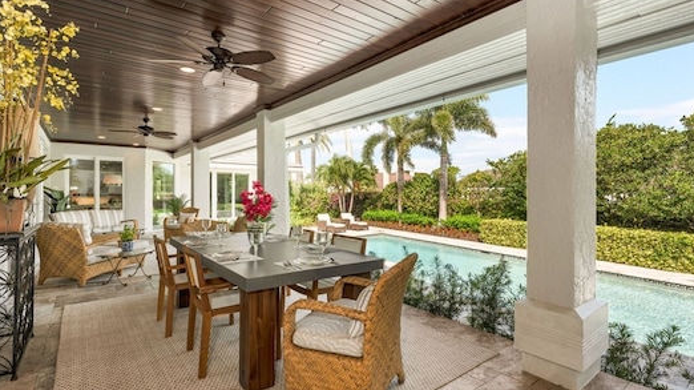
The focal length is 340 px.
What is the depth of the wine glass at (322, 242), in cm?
325.4
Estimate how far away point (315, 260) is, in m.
2.596
